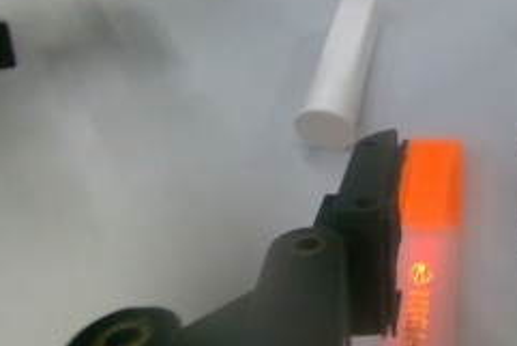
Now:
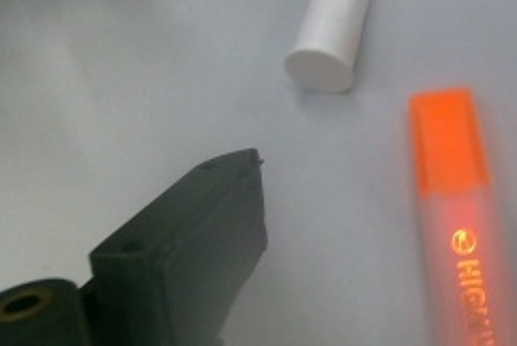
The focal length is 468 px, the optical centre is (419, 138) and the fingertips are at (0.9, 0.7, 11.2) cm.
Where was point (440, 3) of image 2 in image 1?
[433, 67]
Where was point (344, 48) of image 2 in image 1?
[347, 108]
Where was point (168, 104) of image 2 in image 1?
[184, 165]
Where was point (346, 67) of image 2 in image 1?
[349, 125]
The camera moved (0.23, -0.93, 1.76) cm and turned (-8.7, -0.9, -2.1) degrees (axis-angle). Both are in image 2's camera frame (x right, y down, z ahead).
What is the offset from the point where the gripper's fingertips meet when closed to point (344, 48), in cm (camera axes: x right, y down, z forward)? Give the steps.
In image 1: (347, 108)
Lens distortion: small
Corrected for the turn = (347, 108) rotated by (8.7, 0.9, 2.1) degrees = (356, 33)
Parallax in y = 33 - 48 = -15 px
Pixels from centre = 33 - 138 = -105 px
Depth = (focal length × move down - pixels from centre × move ahead) / parallax = (468 × (-0.93) - (-105) × 1.76) / (-15) = (-435.24 - (-184.8)) / (-15) = -250.44 / (-15) = 16.7 cm
Right of the camera = (x - centre x) × depth / focal length = (344 - 419) × 16.7 / 468 = -2.7 cm
Down from the camera = (y - centre y) × depth / focal length = (48 - 138) × 16.7 / 468 = -3.2 cm
From the fingertips = (right, down, depth) - fingertips = (-2.7, -3.2, 16.7) - (0.9, 0.7, 11.2) = (-3.6, -3.9, 5.5) cm
Between the fingers? no
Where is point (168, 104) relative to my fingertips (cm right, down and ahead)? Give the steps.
In image 1: (184, 165)
Lens distortion: small
Corrected for the turn = (184, 165) rotated by (8.7, 0.9, 2.1) degrees = (193, 85)
Parallax in x = 193 - 168 = 25 px
Pixels from centre = 193 - 419 = -226 px
Depth = (focal length × move right - pixels from centre × move ahead) / parallax = (468 × 0.23 - (-226) × 1.76) / 25 = (107.64 - (-397.76)) / 25 = 505.4 / 25 = 20.2 cm
Right of the camera = (x - centre x) × depth / focal length = (168 - 419) × 20.2 / 468 = -10.8 cm
Down from the camera = (y - centre y) × depth / focal length = (104 - 138) × 20.2 / 468 = -1.5 cm
From the fingertips = (right, down, depth) - fingertips = (-10.8, -1.5, 20.2) - (0.9, 0.7, 11.2) = (-11.7, -2.2, 9.0) cm
Between the fingers? no
